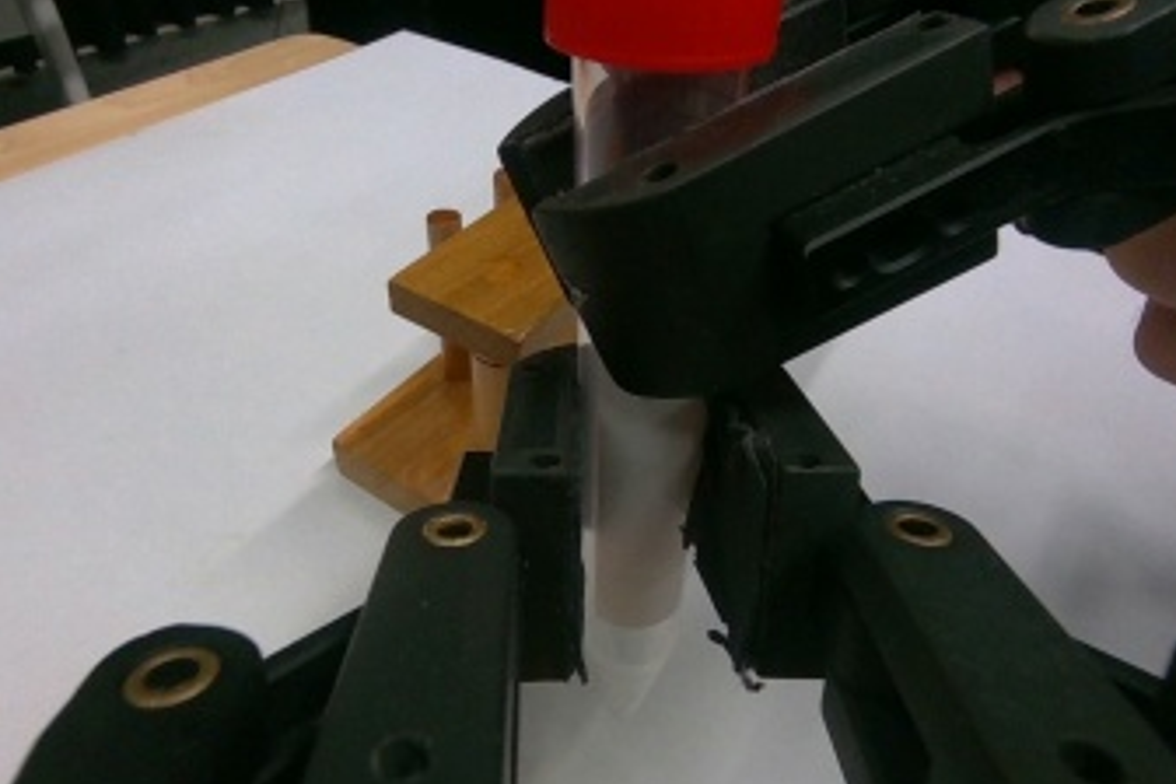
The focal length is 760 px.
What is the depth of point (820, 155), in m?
0.07
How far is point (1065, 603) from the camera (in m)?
0.21
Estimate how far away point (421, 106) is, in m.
0.43
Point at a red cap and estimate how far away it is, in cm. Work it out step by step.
Location: (677, 19)
Edge pixels: (547, 19), (778, 19)
Size in pixels = 778 − 547 = 231 px
Actual size ≈ 2.0 cm
Distance from the camera = focal length × actual size / size in pixels = 760 × 2.0 / 231 = 6.6 cm
